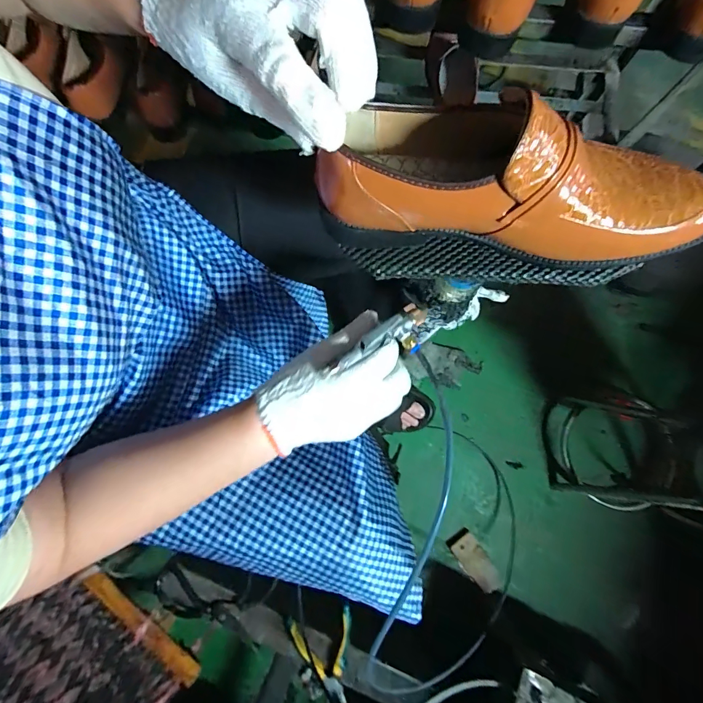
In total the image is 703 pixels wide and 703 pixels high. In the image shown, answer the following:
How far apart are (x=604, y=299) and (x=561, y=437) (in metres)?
0.398

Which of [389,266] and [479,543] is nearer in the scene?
[389,266]

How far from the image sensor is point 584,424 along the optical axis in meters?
0.957

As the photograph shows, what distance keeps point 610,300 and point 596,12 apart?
74.3 centimetres

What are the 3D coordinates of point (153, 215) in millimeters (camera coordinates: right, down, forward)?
(-222, -154, 434)

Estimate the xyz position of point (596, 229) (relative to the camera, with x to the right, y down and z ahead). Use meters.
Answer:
(0.156, -0.078, 0.242)

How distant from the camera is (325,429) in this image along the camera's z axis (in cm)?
35.9

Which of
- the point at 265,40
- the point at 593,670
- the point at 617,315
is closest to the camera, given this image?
the point at 265,40

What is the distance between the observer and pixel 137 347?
38.5 cm

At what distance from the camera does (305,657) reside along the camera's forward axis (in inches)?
26.98

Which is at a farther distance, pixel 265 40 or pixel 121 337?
pixel 121 337

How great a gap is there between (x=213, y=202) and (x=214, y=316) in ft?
0.476

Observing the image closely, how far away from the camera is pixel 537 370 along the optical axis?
0.957 meters

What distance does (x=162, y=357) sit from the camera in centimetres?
42.7

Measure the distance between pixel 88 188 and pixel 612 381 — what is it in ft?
3.551

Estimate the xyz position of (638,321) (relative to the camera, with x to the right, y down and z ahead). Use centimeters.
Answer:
(73.8, -7.8, 98.0)

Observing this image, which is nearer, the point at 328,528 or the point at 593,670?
the point at 328,528

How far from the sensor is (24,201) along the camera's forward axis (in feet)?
0.697

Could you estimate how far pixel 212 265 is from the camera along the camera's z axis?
1.524 ft

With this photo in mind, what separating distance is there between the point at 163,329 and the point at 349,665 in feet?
2.198

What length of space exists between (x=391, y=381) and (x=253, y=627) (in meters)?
0.612

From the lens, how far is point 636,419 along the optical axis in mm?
893

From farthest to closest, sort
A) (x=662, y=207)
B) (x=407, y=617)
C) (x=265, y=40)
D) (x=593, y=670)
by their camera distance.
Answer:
1. (x=593, y=670)
2. (x=407, y=617)
3. (x=662, y=207)
4. (x=265, y=40)
